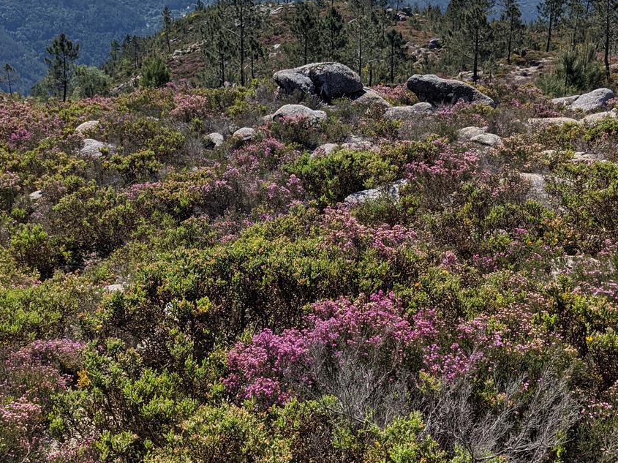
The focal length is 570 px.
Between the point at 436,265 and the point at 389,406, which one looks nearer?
the point at 389,406

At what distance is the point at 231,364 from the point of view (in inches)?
232

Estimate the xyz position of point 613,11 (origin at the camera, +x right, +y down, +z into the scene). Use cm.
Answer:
(3482, -2587, 7255)

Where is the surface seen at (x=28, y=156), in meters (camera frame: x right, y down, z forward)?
(-7.62, -2.03, 14.40)

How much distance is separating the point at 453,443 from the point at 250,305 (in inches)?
118

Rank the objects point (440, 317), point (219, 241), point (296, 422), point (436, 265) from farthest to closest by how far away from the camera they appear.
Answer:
point (219, 241) > point (436, 265) > point (440, 317) > point (296, 422)

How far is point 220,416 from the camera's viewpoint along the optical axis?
4.64m

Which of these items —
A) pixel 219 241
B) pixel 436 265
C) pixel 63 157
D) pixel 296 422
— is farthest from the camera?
pixel 63 157

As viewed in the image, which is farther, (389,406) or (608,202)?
(608,202)

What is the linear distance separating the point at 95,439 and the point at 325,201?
730 cm

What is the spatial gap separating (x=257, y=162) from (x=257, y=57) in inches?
2403

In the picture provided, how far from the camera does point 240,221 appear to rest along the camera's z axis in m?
10.9

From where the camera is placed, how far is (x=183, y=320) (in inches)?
268

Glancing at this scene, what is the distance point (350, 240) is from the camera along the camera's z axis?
8521 millimetres

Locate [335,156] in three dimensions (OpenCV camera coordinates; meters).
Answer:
(0.50, -1.61, 12.43)

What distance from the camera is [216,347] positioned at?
6.23 m

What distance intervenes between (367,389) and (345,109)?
15286 millimetres

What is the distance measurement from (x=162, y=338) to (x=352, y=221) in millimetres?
3769

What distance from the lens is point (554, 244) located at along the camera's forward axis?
9119mm

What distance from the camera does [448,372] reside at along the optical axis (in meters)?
5.62

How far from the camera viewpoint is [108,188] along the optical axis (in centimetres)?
1216

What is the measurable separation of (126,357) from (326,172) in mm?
7191

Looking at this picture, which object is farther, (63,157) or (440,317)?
(63,157)
